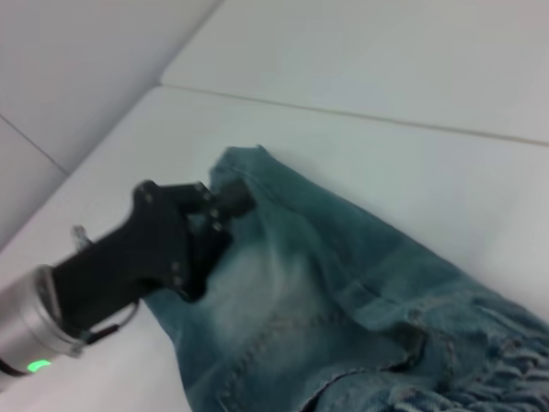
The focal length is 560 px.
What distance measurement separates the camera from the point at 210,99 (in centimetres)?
74.1

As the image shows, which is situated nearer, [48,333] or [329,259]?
[48,333]

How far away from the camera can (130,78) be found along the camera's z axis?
861mm

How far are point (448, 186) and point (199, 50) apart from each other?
53.5 cm

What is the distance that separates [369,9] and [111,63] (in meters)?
0.395

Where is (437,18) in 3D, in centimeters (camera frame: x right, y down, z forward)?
(16.9, -19.4, 58.0)

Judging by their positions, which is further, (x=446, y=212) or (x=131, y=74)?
(x=131, y=74)

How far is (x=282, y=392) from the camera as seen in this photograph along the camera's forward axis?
1.294ft

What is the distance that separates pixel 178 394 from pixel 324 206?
7.76 inches

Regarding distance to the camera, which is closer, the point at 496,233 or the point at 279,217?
the point at 496,233

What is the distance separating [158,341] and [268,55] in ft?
1.310

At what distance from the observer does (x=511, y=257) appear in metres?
0.375

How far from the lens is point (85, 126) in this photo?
839 mm

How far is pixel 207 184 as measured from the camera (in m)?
0.624

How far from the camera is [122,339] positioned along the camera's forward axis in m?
0.539

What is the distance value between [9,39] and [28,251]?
279 millimetres

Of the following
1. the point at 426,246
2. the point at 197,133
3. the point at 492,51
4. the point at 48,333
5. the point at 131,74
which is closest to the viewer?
the point at 48,333

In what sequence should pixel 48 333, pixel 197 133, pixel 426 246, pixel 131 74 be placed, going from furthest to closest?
pixel 131 74
pixel 197 133
pixel 426 246
pixel 48 333

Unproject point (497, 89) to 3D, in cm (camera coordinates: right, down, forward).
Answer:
(18.9, -9.9, 47.4)

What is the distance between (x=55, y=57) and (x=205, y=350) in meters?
0.520

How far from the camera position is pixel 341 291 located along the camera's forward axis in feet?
1.367

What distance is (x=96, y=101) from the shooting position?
2.748 ft

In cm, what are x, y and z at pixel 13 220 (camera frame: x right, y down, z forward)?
(-37.3, 2.0, 80.9)
